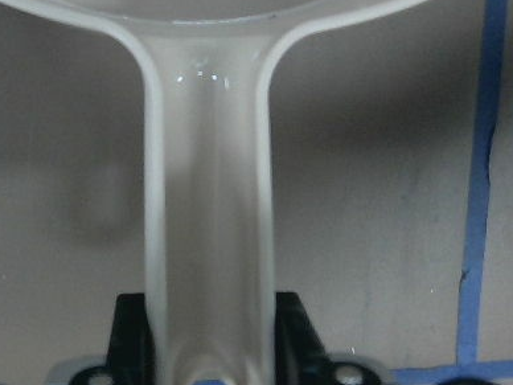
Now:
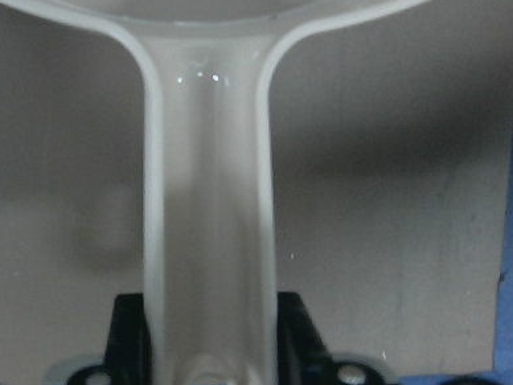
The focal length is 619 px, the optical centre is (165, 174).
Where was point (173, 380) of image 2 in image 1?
moved
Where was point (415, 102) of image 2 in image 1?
[380, 111]
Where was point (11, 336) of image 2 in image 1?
[0, 335]
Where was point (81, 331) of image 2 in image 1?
[66, 330]
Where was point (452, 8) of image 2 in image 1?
[414, 22]
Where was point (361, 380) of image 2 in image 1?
on the gripper
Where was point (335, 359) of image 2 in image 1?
on the gripper
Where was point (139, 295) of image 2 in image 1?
on the gripper
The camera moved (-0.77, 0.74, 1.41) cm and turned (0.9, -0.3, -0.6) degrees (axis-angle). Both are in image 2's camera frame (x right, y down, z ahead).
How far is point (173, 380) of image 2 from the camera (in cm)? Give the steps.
Match in image 1: it moved, so can't triangulate
Depth ~ 14.9 cm
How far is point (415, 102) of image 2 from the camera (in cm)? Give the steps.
Match in image 1: (380, 111)
Lens distortion: small
Corrected for the turn = (380, 111) rotated by (-0.9, 0.3, 0.6) degrees = (384, 123)
Shift in x = 384 - 415 = -31 px
Pixels from centre = 384 - 165 = 219 px
Depth = (focal length * move right - pixels from centre * move ahead) / shift = (619 * (-0.77) - 219 * 1.41) / (-31) = (-476.63 - 308.79) / (-31) = -785.42 / (-31) = 25.3 cm
